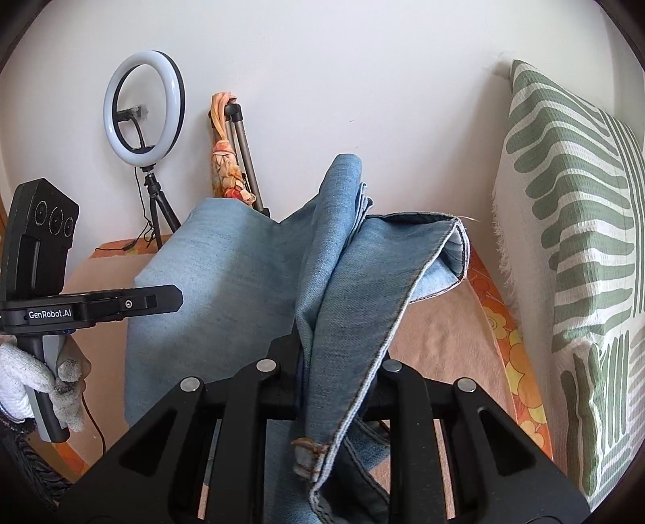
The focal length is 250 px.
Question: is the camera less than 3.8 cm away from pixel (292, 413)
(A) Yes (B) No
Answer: B

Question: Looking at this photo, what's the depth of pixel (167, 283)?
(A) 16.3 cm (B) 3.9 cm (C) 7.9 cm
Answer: A

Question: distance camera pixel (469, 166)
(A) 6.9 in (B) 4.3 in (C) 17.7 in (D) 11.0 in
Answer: C

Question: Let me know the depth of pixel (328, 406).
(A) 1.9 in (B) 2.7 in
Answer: B

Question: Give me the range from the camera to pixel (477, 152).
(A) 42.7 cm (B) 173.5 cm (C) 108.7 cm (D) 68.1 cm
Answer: A

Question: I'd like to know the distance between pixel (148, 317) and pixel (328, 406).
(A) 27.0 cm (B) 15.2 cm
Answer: B

